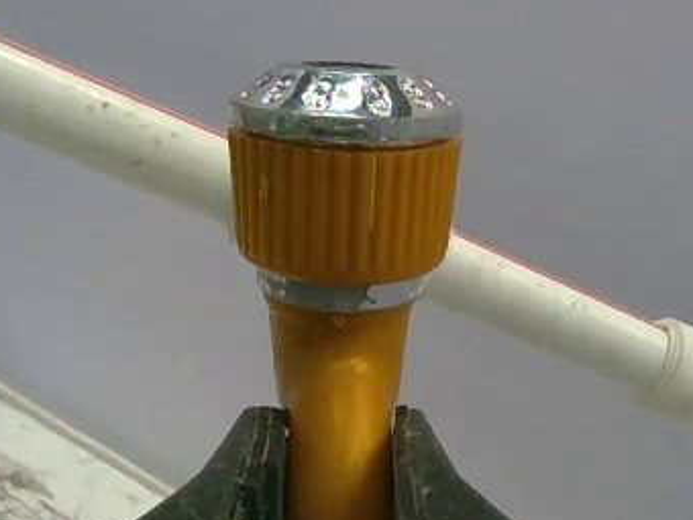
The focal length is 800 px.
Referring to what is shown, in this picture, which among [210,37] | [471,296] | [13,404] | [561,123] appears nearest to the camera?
[471,296]

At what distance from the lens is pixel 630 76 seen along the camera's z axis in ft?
1.75

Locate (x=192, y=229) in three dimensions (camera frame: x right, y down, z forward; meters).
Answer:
(-0.124, -0.024, 0.655)

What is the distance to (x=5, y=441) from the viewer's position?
0.67m

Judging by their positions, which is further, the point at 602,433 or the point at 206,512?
the point at 602,433

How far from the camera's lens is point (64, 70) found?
232 millimetres

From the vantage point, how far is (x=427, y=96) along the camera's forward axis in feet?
0.41

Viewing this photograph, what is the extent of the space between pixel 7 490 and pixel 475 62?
480 mm

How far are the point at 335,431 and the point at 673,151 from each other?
0.47m

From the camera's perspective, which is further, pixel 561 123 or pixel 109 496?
pixel 109 496

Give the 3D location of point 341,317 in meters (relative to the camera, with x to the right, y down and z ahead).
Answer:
(-0.001, 0.009, 0.127)

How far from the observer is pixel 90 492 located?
0.66 m

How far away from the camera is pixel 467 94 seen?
56.7 cm

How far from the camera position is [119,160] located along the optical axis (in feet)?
0.75

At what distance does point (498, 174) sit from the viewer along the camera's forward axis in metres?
0.57

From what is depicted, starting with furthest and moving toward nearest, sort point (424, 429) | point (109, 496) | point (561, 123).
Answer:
point (109, 496) > point (561, 123) > point (424, 429)

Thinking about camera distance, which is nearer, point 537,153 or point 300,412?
point 300,412

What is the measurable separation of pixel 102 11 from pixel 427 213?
0.58 metres

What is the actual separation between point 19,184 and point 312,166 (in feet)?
2.11

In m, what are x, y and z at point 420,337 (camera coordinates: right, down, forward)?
(0.058, 0.060, 0.613)

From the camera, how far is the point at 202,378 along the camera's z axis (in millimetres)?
680

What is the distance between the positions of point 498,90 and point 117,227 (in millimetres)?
330

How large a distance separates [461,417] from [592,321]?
36.8 cm
